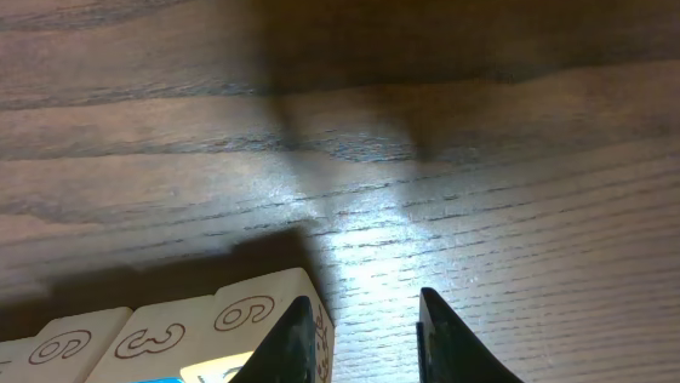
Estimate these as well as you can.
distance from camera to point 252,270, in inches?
4.8
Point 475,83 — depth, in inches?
3.7
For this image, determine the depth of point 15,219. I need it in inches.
4.7
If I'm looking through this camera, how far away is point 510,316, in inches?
4.9
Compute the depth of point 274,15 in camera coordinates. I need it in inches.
3.5
